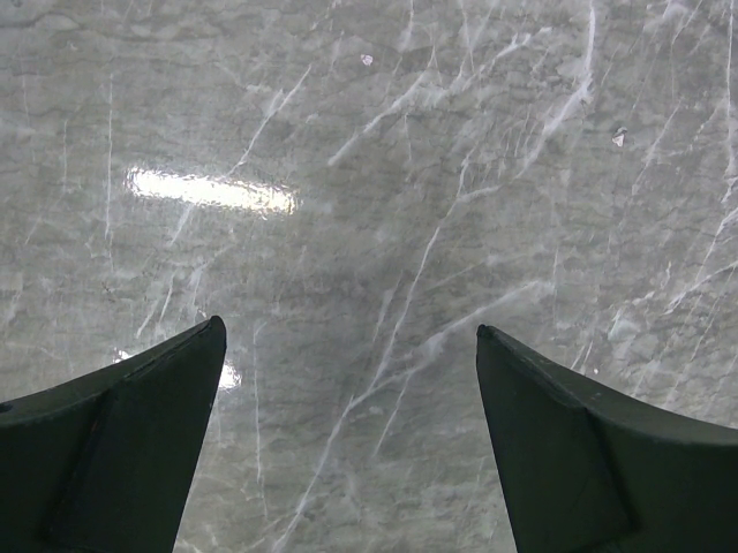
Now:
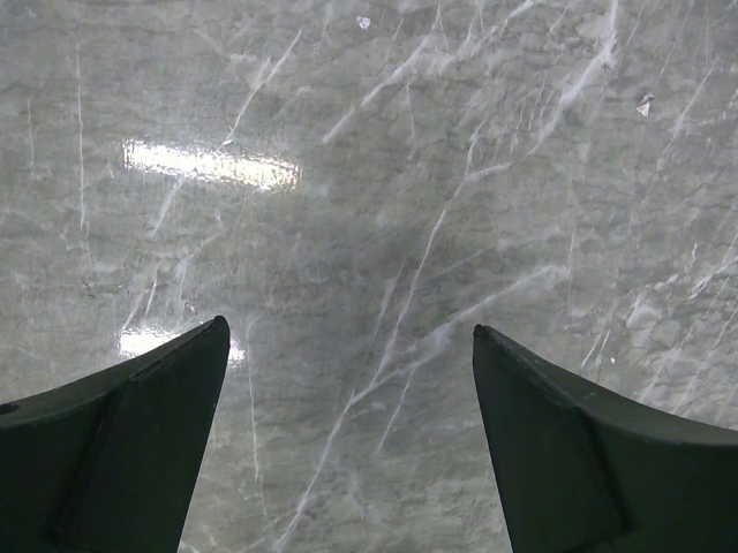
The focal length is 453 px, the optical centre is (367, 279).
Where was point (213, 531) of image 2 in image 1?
[215, 531]
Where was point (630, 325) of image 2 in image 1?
[611, 338]
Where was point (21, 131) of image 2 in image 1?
[56, 149]
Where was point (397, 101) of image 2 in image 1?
[396, 129]
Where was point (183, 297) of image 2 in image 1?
[196, 304]
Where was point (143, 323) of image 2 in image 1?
[158, 326]
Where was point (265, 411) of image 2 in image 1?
[269, 414]
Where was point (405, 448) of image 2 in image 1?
[400, 452]
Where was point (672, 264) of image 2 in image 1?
[649, 281]
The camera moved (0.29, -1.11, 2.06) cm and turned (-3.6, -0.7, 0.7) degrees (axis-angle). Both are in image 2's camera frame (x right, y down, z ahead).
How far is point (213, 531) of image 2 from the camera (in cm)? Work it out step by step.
Match in image 1: (215, 531)
Lens distortion: small
With the camera's turn undone = (215, 531) rotated by (3.6, 0.7, -0.7) degrees = (229, 496)
Disparity in y = 496 - 531 = -35 px
Pixels from centre = 496 - 279 = 217 px
Depth = (focal length * move down - pixels from centre * move ahead) / disparity = (453 * (-1.11) - 217 * 2.06) / (-35) = (-502.83 - 447.02) / (-35) = -949.85 / (-35) = 27.1 cm
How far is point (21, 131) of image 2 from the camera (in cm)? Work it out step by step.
Match in image 1: (56, 149)
Lens distortion: small
With the camera's turn undone = (56, 149) rotated by (3.6, 0.7, -0.7) degrees = (56, 123)
Disparity in x = 56 - 21 = 35 px
Pixels from centre = 56 - 367 = -311 px
Depth = (focal length * move right - pixels from centre * move ahead) / disparity = (453 * 0.29 - (-311) * 2.06) / 35 = (131.37 - (-640.66)) / 35 = 772.03 / 35 = 22.1 cm
